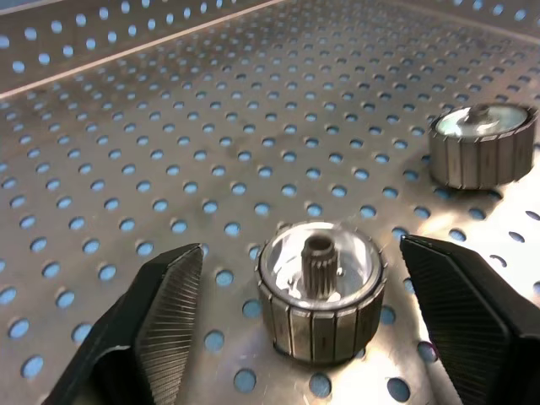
From where the picture was taken, the metal roller is about 8.9 centimeters away.
The span of the metal roller from edge to edge is 3.3 centimeters.
